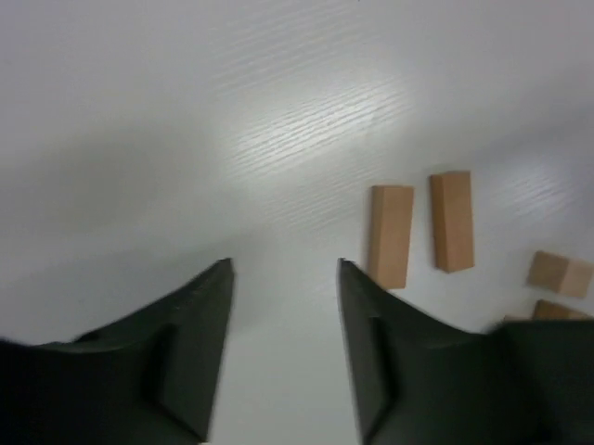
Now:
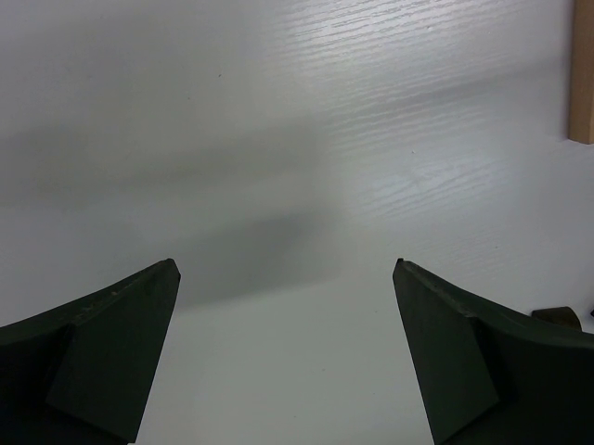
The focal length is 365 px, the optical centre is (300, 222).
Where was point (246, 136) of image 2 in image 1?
hidden
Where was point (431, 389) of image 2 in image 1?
on the gripper
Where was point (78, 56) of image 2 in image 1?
out of view
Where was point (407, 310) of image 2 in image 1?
on the gripper
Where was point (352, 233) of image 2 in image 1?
hidden
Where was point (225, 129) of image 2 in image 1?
hidden
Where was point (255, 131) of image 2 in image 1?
hidden
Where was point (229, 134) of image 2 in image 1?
hidden
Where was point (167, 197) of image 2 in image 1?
hidden
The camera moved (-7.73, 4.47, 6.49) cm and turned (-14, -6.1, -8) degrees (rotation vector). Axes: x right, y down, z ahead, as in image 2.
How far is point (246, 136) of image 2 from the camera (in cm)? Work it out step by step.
Same point in image 1: hidden, so can't triangulate
Depth by eye ≈ 18.5 cm
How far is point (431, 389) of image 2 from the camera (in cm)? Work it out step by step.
Same point in image 1: it moves with the camera, so can't triangulate
Depth by eye ≈ 11.1 cm
